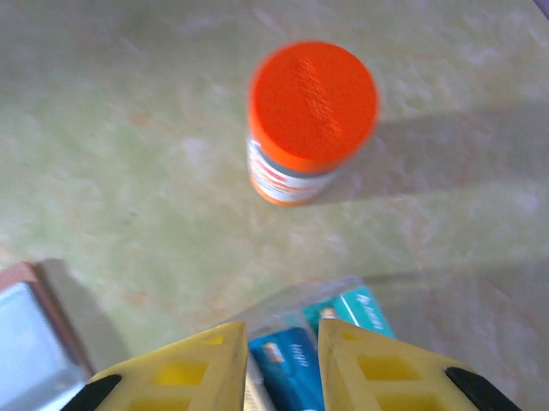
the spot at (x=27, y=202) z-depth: 21.9 centimetres
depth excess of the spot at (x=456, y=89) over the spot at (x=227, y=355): 18.9 centimetres
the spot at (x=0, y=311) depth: 19.8 centimetres
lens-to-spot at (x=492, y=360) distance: 22.7 centimetres
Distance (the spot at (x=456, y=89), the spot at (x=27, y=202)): 32.1 centimetres
